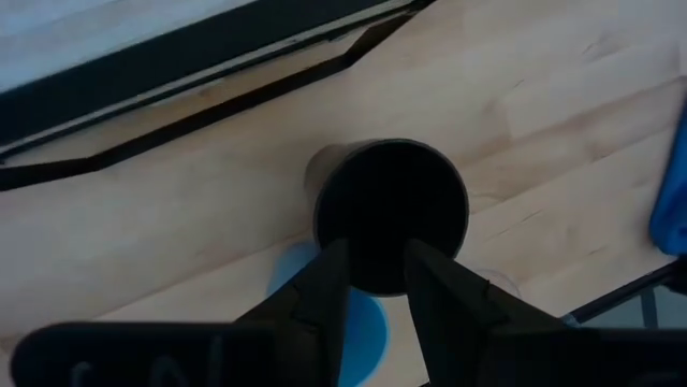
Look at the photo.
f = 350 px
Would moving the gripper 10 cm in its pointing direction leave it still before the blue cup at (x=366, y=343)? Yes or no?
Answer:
No
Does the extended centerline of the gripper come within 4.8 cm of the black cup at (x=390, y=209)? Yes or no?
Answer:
Yes
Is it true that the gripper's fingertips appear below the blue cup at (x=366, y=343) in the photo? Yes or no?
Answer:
No.
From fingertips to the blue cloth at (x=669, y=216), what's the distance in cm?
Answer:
About 40.4 cm from the blue cloth at (x=669, y=216).
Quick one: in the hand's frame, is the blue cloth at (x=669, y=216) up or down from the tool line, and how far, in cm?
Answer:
You'd move 8.4 cm down.
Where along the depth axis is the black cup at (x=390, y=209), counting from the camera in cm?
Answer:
Close to 22.8 cm.
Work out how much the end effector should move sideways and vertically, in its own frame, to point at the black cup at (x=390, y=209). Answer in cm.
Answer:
Move the gripper 1.8 cm right and 3.0 cm down.
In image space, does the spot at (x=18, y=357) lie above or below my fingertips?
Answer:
In the photo, the spot at (x=18, y=357) is below the fingertips.
